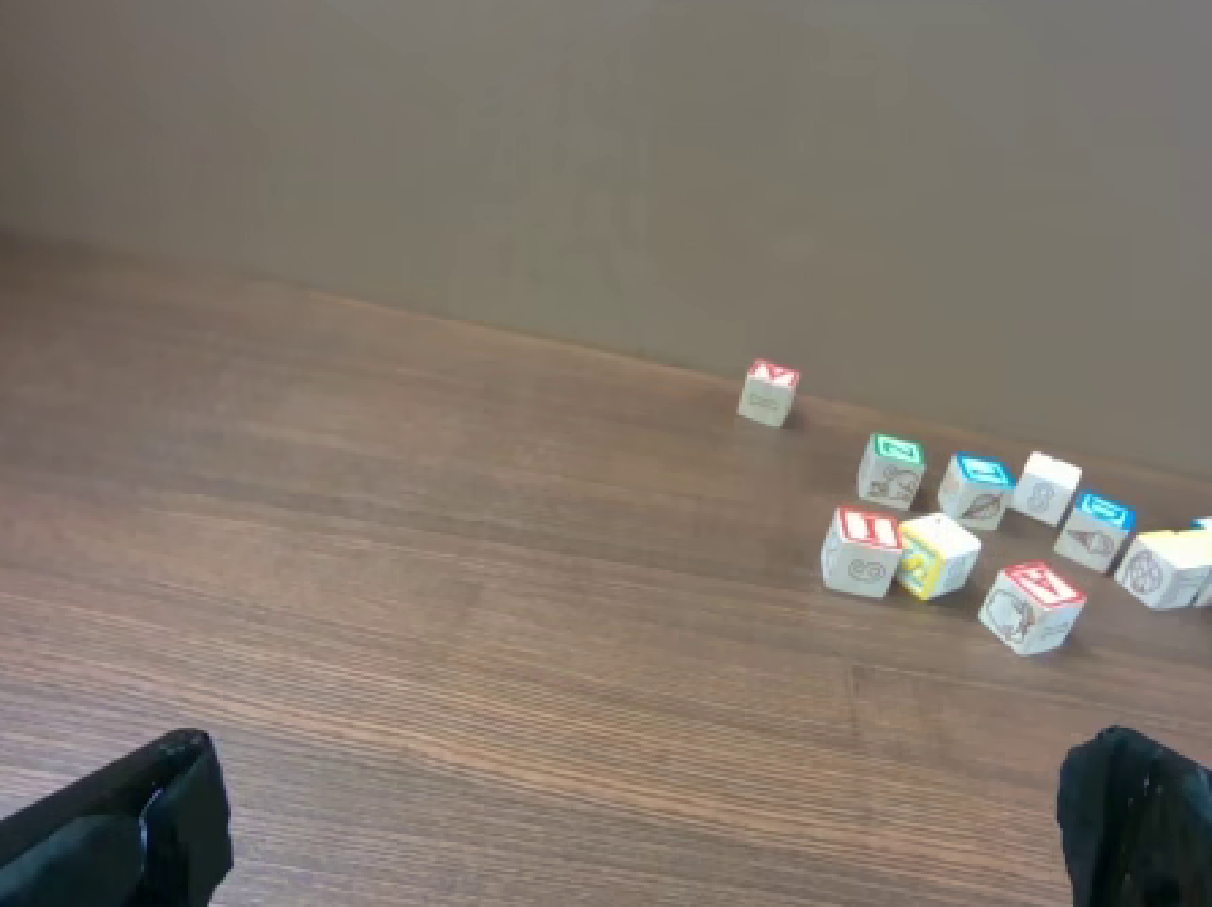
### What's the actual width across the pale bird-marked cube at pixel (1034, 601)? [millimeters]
That'd be about 43 mm.

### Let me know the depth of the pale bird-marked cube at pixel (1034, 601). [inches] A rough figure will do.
Estimated at 16 in.

